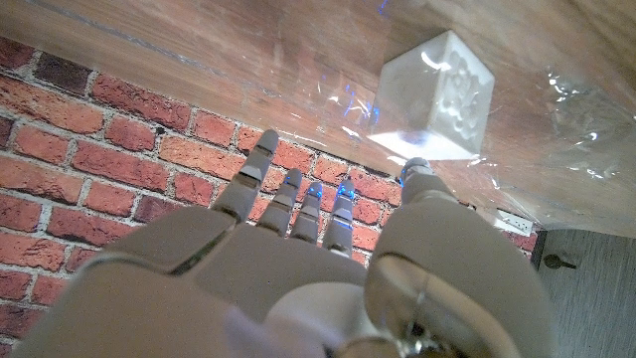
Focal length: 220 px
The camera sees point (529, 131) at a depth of 19.6 centimetres.
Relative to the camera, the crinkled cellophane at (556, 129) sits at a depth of 18.1 centimetres.
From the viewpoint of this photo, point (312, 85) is 23.1 centimetres away.
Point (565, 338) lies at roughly 133.9 centimetres from the camera.
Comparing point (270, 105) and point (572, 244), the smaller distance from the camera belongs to point (270, 105).
